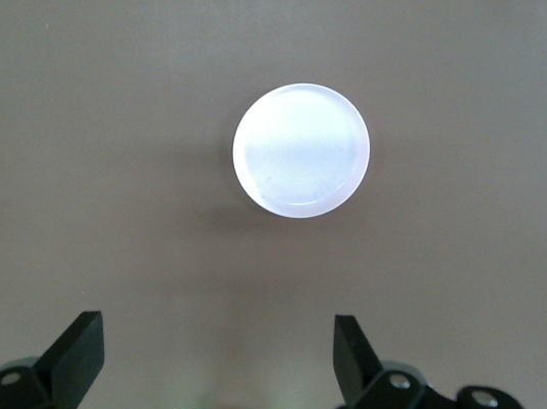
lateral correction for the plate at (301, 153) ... right
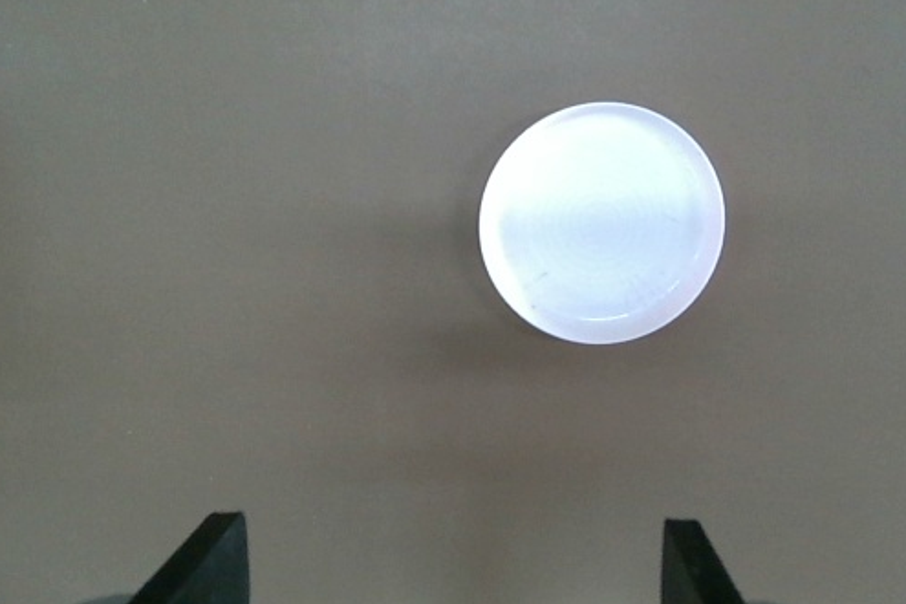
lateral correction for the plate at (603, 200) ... right
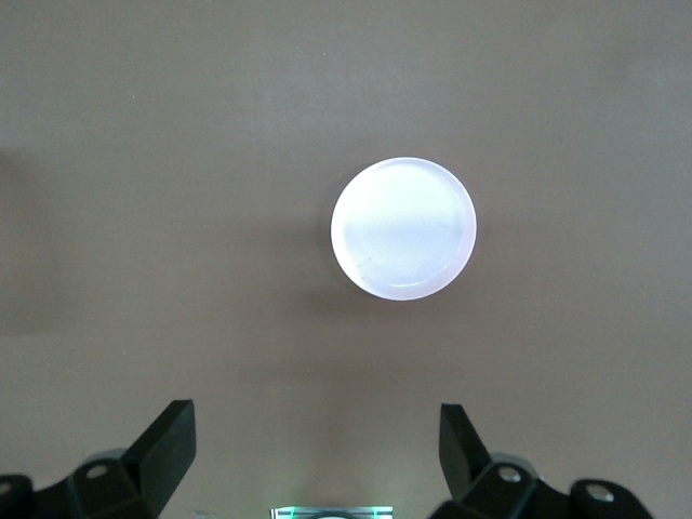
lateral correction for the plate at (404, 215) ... right
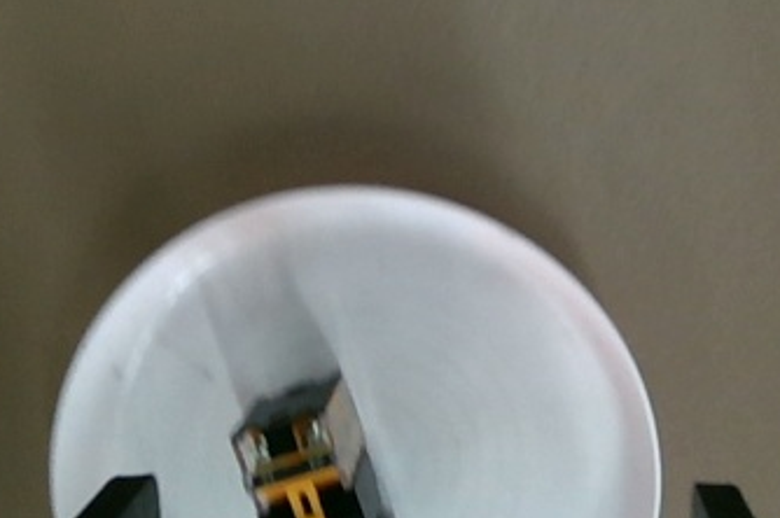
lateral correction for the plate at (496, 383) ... right
